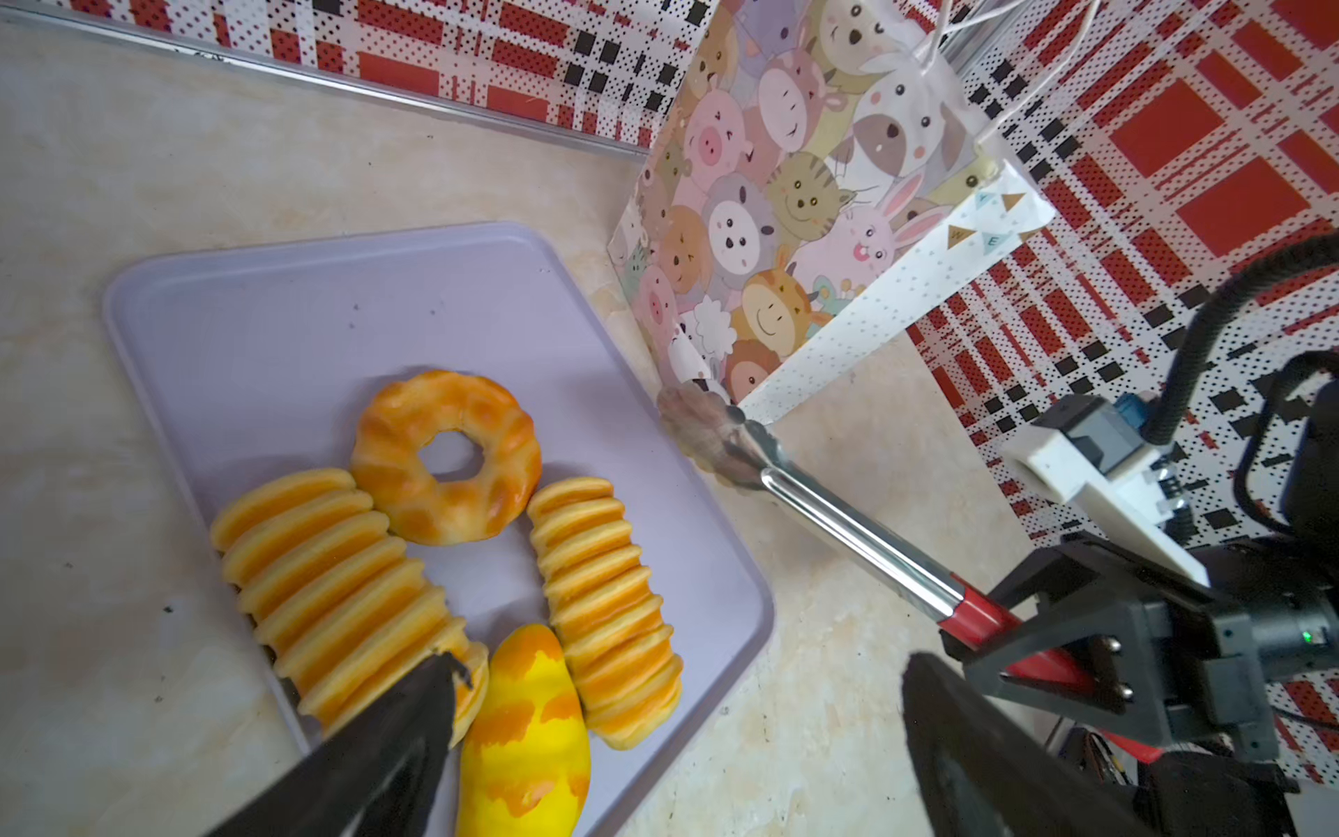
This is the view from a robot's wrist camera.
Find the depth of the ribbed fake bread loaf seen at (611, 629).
0.262 meters.
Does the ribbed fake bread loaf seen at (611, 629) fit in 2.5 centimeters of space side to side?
Nope.
